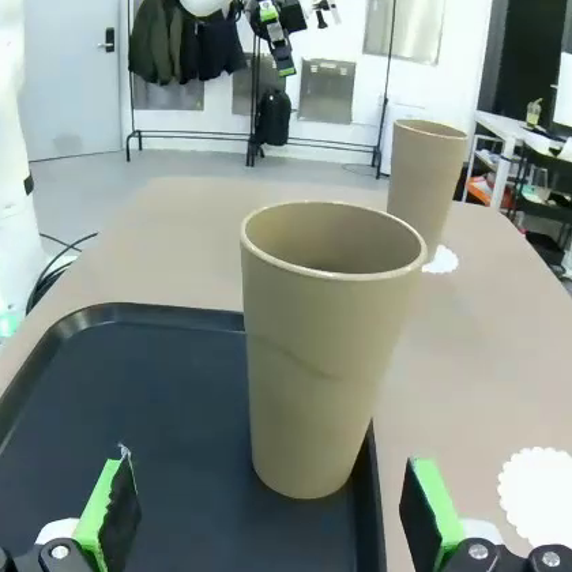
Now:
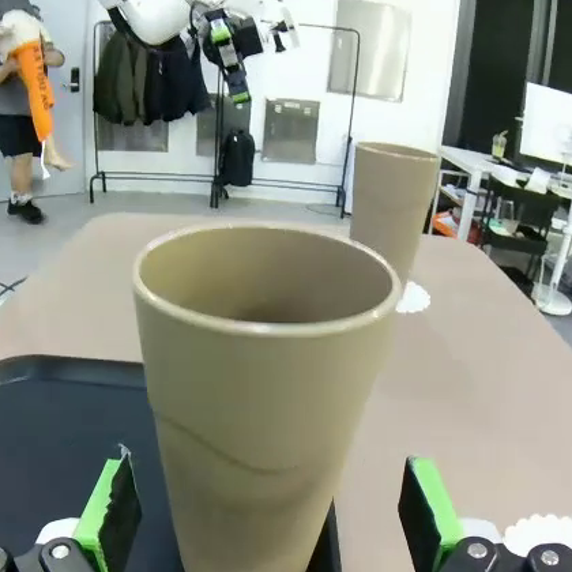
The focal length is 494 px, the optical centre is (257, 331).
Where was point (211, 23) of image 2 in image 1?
[260, 4]
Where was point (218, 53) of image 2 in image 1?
[266, 30]
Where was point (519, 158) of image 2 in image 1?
[553, 126]
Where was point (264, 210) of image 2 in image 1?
[300, 170]
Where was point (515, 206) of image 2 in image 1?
[549, 173]
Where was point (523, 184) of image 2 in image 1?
[556, 153]
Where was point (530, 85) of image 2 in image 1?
[565, 54]
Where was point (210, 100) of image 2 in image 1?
[246, 59]
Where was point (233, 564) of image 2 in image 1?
[295, 460]
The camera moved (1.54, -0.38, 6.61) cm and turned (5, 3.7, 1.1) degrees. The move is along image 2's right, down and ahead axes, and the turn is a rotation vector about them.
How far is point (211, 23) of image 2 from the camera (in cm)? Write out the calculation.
Same point in image 1: (260, 4)
Lens distortion: too large to triangulate
Estimated depth ~ 55.3 cm
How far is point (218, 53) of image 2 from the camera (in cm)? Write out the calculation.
Same point in image 1: (266, 30)
Lens distortion: too large to triangulate
Estimated depth ~ 61.6 cm
